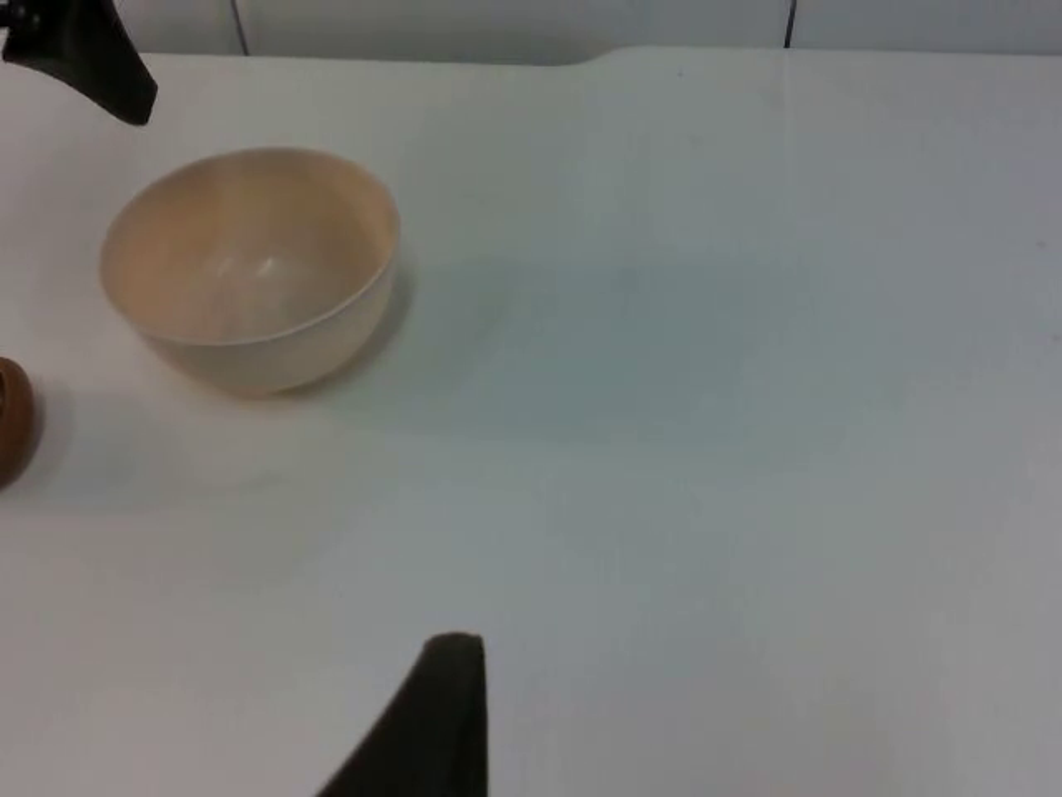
[INFO] object width the bowl at column 249, row 264: 139mm
[INFO] camera range to the bowl at column 249, row 264: 566mm
